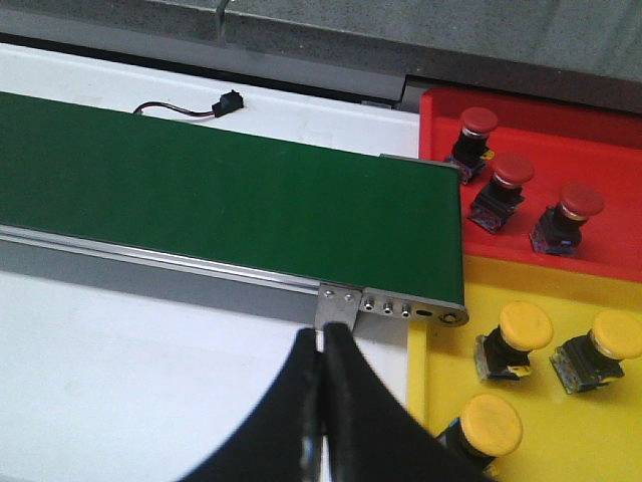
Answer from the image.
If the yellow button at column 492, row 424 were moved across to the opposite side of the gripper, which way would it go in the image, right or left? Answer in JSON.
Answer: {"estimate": "left"}
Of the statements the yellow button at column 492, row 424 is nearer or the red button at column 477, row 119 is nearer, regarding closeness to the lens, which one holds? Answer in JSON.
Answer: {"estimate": "the yellow button is nearer"}
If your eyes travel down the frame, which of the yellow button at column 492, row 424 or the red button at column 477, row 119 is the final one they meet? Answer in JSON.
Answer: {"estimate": "the yellow button"}
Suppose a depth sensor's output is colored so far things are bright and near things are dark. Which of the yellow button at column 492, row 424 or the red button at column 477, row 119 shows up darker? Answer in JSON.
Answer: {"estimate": "the yellow button"}
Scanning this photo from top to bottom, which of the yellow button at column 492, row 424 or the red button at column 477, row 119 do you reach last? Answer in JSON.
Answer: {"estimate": "the yellow button"}
